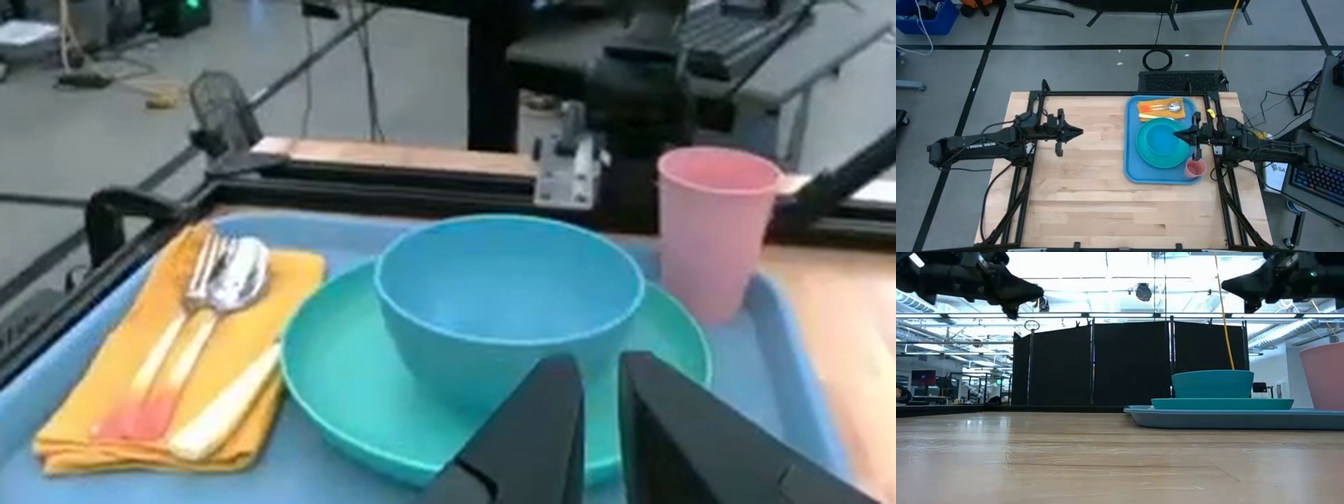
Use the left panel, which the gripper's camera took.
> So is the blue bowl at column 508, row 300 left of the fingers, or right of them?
left
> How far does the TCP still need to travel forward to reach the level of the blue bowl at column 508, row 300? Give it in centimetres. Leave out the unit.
37.4
